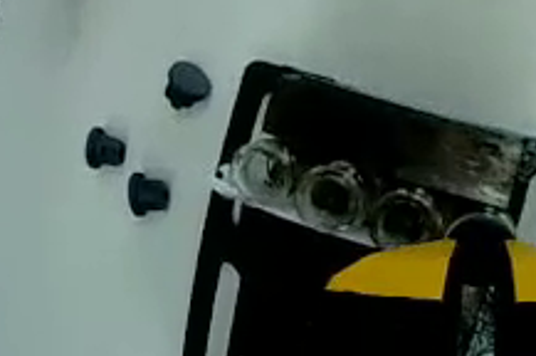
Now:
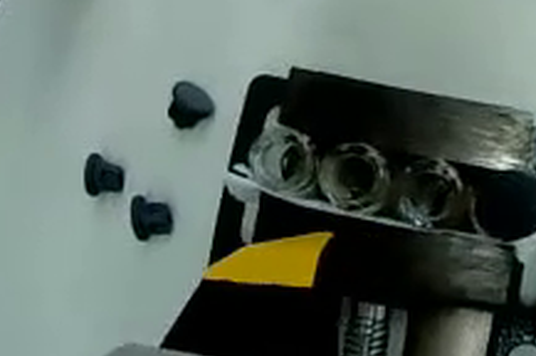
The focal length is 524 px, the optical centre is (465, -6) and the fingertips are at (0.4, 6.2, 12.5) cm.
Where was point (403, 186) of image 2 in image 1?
[380, 212]
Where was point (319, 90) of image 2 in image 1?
[306, 103]
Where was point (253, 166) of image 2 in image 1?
[235, 175]
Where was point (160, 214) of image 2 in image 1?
[156, 192]
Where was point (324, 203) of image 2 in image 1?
[302, 219]
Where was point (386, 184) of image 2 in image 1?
[362, 208]
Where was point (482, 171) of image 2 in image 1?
[461, 201]
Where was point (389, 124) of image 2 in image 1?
[371, 145]
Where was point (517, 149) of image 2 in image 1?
[501, 182]
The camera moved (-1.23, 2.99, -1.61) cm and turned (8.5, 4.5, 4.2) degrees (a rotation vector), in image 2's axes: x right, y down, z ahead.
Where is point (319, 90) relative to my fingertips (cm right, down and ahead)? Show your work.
Match in image 1: (306, 103)
Lens distortion: small
Corrected for the turn = (306, 103) rotated by (-8.5, -4.5, -4.2) degrees = (263, 206)
Disparity in y = 206 - 90 = 116 px
Pixels from centre = 206 - (-6) = 212 px
Depth = (focal length × move down - pixels from centre × move ahead) / disparity = (524 × 2.99 - 212 × (-1.61)) / 116 = (1566.76 - (-341.32)) / 116 = 1908.08 / 116 = 16.4 cm
Right of the camera ≈ -4.8 cm
Down from the camera ≈ 3.1 cm
Offset = (right, down, depth) - fingertips = (-4.8, 3.1, 16.4) - (0.4, 6.2, 12.5) = (-5.2, -3.1, 3.9) cm
Between the fingers? no
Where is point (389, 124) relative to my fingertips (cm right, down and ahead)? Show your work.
Match in image 1: (371, 145)
Lens distortion: small
Corrected for the turn = (371, 145) rotated by (-8.5, -4.5, -4.2) degrees = (336, 246)
Disparity in y = 246 - 124 = 122 px
Pixels from centre = 246 - (-6) = 252 px
Depth = (focal length × move down - pixels from centre × move ahead) / disparity = (524 × 2.99 - 252 × (-1.61)) / 122 = (1566.76 - (-405.72)) / 122 = 1972.48 / 122 = 16.2 cm
Right of the camera ≈ -2.4 cm
Down from the camera ≈ 4.2 cm
Offset = (right, down, depth) - fingertips = (-2.4, 4.2, 16.2) - (0.4, 6.2, 12.5) = (-2.8, -2.0, 3.7) cm
Between the fingers? no
